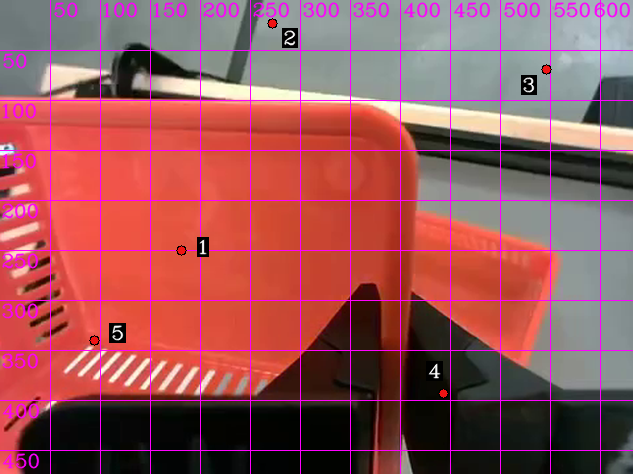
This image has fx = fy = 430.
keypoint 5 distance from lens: 196 millimetres
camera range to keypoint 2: 1386 millimetres
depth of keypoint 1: 166 millimetres
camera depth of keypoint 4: 63 millimetres
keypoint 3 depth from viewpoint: 999 millimetres
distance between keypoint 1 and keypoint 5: 69 millimetres
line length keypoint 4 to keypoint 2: 1511 millimetres
